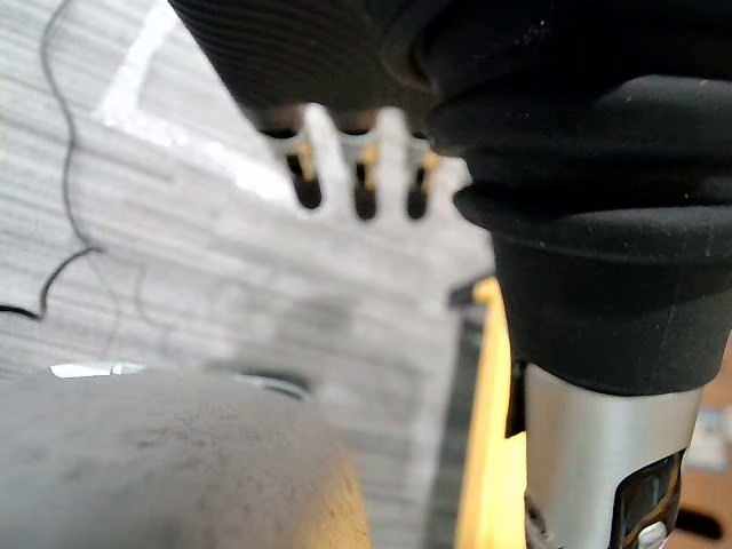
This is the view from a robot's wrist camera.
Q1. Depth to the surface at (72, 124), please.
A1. 20.1in.

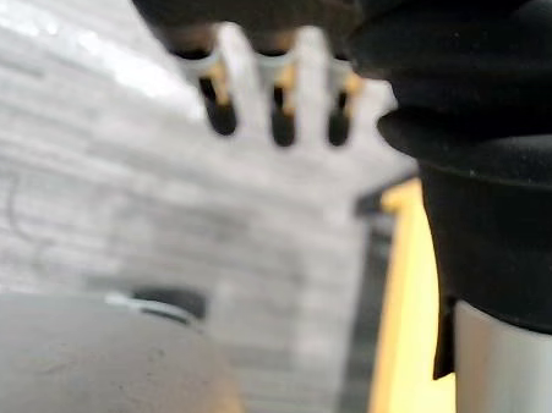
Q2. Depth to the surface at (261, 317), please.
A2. 22.5in.

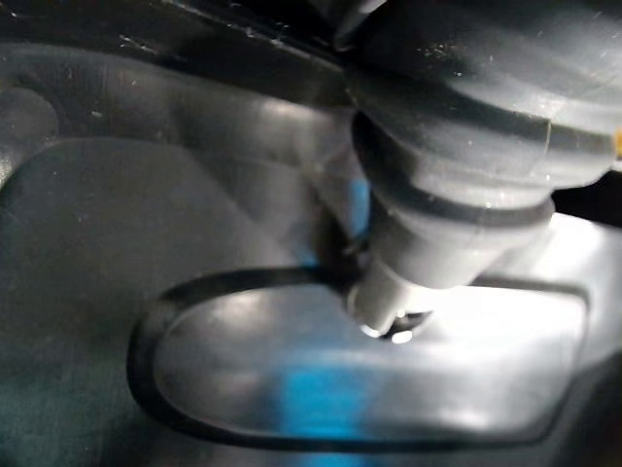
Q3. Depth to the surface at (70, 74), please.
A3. 2.5in.

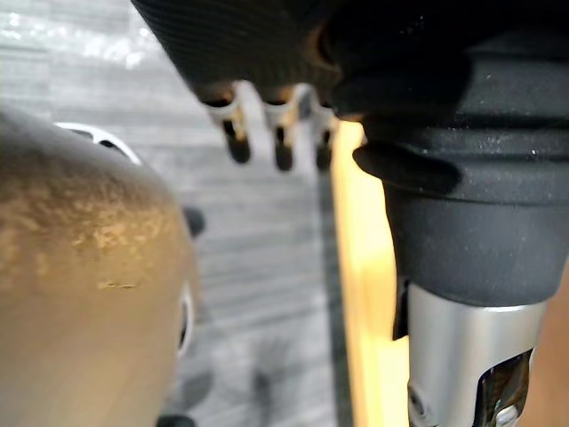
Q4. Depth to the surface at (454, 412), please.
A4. 2.9in.

